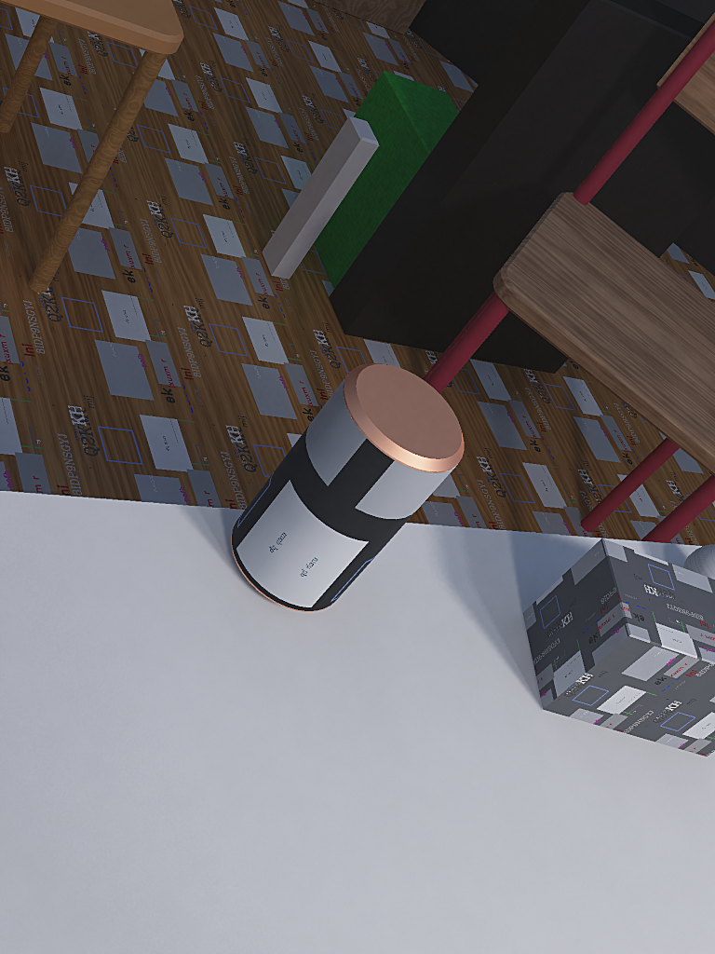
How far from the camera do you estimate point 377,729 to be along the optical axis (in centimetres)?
61.9

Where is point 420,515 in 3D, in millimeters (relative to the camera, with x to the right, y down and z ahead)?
(100, 62, 2025)

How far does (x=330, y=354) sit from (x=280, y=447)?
0.297 metres

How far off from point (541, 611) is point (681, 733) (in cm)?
10.6

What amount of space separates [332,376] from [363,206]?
1.123ft

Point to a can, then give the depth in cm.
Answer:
(346, 486), 58.0 cm

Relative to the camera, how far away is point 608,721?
70.7 cm

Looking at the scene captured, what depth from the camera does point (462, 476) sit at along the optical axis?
2.158 meters

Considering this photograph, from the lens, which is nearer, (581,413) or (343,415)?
(343,415)

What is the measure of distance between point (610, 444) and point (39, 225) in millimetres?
1169

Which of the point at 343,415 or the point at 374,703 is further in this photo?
the point at 374,703

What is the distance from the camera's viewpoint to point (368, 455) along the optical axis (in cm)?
56.7

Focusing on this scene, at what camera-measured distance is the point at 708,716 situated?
71.1 cm

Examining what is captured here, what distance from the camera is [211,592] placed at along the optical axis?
61.9cm

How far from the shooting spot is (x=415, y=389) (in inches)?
23.66

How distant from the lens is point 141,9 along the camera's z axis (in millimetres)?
1614

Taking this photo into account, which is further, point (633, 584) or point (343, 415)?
point (633, 584)

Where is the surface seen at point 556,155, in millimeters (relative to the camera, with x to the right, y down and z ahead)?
(323, -522, 2056)
